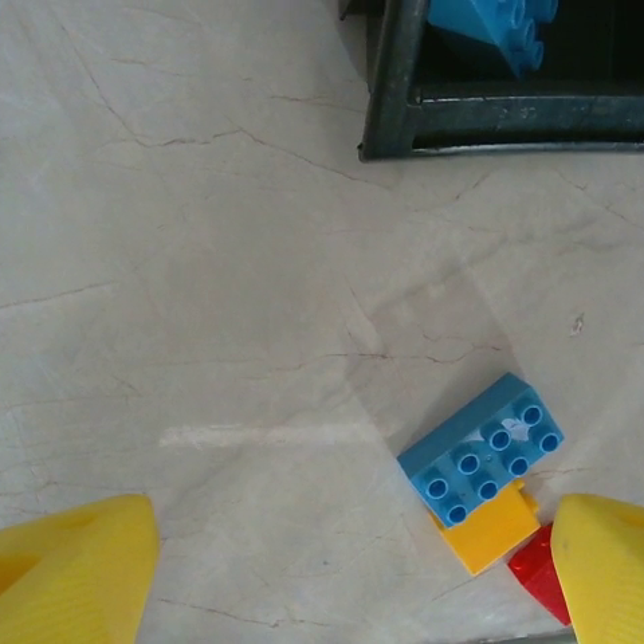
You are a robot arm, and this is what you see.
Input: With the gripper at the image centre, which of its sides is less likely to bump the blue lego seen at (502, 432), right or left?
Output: Left
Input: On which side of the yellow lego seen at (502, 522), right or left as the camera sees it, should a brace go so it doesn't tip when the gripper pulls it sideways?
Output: Left
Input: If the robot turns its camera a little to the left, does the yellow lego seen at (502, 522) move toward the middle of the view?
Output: No
